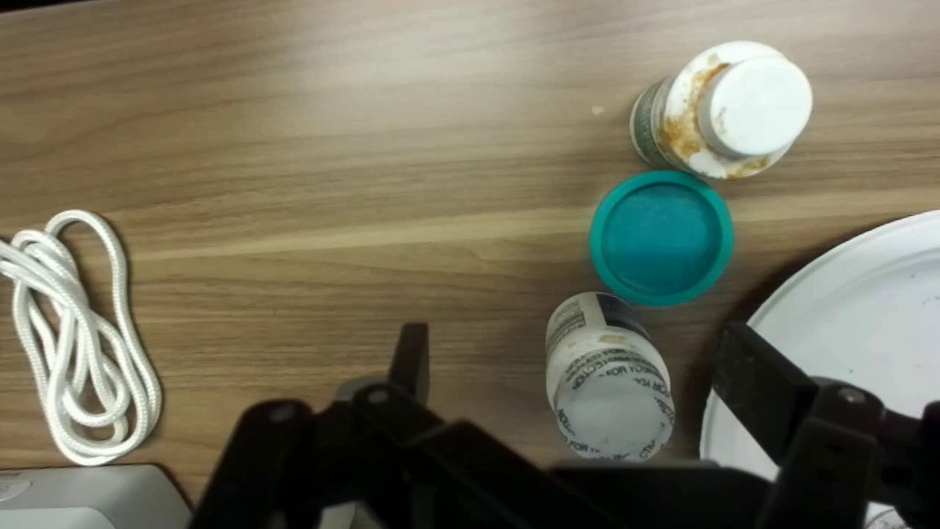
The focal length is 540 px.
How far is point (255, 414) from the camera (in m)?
0.106
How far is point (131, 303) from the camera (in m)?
0.297
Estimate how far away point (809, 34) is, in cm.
22.6
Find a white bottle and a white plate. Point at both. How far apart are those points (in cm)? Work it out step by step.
White bottle: at (720, 118), depth ≈ 14.9 cm
White plate: at (847, 318), depth ≈ 24.6 cm
Difference in the image plane ≈ 12.1 cm
Depth difference = 24.6 - 14.9 = 9.7 cm
Total distance = √(difference in the image plane² + depth difference²) = √(12.1² + 9.7²) = 15.5 cm
